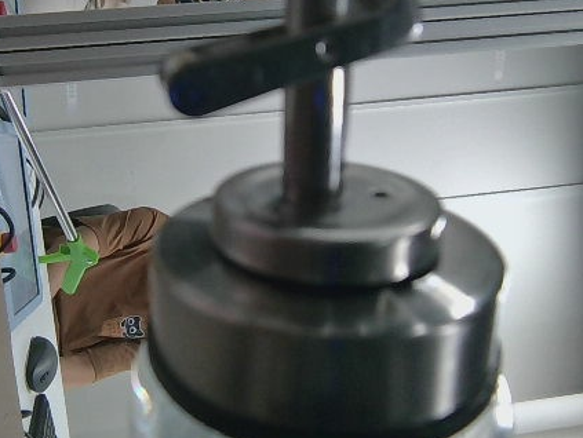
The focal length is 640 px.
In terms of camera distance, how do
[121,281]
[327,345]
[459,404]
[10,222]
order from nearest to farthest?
[327,345]
[459,404]
[10,222]
[121,281]

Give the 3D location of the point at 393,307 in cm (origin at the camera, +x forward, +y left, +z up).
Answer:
(18.2, -2.8, -2.5)

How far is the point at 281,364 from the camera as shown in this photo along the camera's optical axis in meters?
0.176

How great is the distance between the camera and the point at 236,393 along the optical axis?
0.602 feet

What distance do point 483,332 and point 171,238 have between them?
0.103 meters

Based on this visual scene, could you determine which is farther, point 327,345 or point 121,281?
point 121,281

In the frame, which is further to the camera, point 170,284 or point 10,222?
point 10,222

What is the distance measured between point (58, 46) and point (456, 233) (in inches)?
16.82

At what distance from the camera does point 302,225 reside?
18.5 cm

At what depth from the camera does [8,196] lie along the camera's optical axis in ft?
2.983

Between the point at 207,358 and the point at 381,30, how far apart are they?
0.357 ft

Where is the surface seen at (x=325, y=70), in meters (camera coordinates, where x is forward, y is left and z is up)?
(0.178, -0.010, 0.042)

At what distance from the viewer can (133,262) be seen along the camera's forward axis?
1.713m

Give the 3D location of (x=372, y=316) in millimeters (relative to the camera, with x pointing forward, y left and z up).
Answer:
(179, -22, -27)

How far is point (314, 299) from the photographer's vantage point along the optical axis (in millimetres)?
183

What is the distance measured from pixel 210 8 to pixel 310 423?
0.451m

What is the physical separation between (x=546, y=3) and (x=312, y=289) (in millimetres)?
539

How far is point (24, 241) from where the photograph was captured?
97.6cm

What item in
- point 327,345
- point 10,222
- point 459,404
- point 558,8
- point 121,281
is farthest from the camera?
point 121,281

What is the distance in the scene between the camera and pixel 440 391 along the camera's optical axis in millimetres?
187

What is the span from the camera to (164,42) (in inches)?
21.61

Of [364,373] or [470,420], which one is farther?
[470,420]

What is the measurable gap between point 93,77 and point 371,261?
1.424ft
